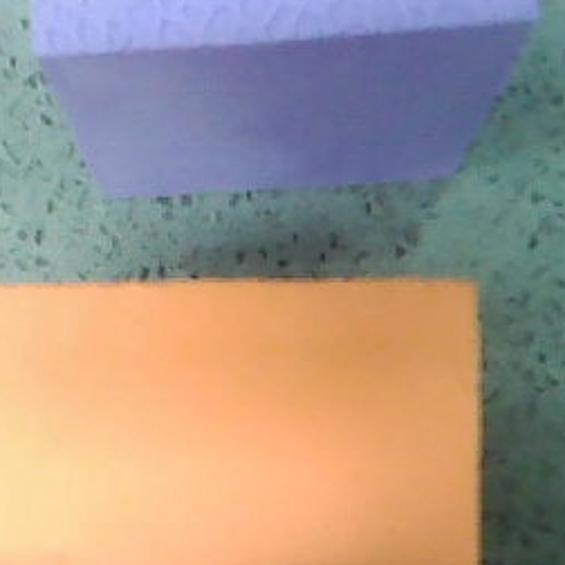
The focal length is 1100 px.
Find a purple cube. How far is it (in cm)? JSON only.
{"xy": [236, 41], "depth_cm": 12.9}
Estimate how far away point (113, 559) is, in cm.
9.2
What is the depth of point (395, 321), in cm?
9.3
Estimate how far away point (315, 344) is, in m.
0.093
